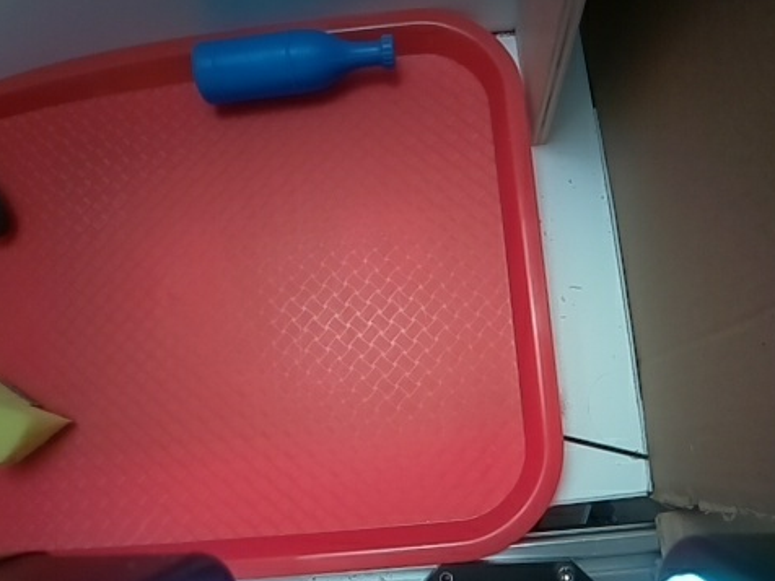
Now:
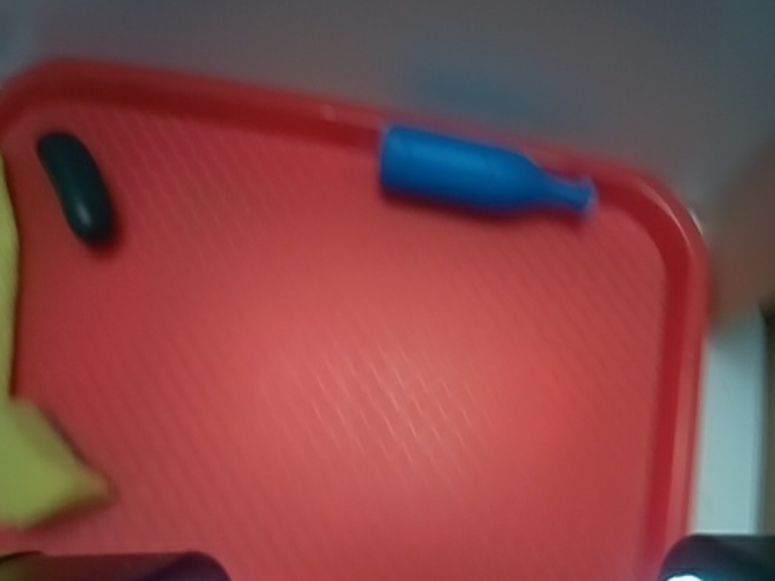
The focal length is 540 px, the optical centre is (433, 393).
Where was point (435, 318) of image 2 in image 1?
[289, 202]
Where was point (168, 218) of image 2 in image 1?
[49, 194]
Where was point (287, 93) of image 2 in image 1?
[110, 52]
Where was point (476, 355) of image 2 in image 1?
[333, 223]
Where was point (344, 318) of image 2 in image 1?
[213, 227]
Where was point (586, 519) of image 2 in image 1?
[466, 334]
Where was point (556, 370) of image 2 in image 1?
[406, 214]
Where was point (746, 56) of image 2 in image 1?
out of view
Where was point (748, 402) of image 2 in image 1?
[592, 191]
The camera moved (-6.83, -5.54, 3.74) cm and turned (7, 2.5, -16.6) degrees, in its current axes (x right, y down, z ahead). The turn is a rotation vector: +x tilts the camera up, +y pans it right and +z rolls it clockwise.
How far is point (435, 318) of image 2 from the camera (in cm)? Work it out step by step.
In image 1: (289, 202)
Lens distortion: small
Corrected for the turn = (289, 202) rotated by (-7, -2.5, 16.6) degrees = (320, 236)
Disparity in x = 320 − 435 = -115 px
Pixels from centre = 320 − 433 = -113 px
Depth = (focal length × move right − pixels from centre × move ahead) / disparity = (540 × (-6.83) − (-113) × 3.74) / (-115) = (-3688.2 − (-422.62)) / (-115) = -3265.58 / (-115) = 28.4 cm
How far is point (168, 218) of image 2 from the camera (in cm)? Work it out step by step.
In image 1: (49, 194)
Lens distortion: too large to triangulate
Depth ≈ 28.2 cm
